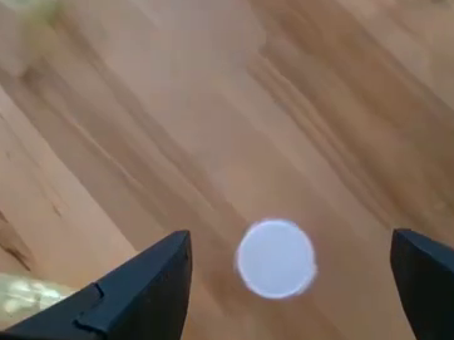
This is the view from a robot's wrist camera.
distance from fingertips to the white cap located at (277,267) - 3.8 in
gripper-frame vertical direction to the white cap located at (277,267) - down
